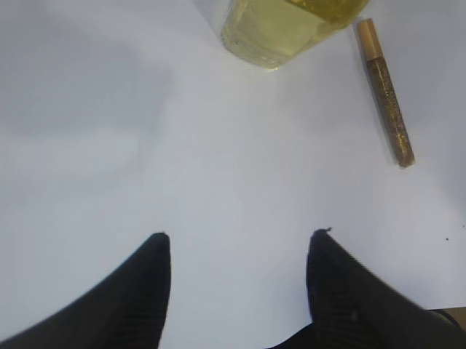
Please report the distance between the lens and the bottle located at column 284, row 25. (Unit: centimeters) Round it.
roughly 19 cm
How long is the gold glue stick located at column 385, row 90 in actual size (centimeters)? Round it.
roughly 13 cm
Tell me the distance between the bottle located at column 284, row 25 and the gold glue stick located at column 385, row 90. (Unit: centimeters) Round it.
roughly 15 cm
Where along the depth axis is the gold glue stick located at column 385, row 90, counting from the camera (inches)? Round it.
roughly 12 in
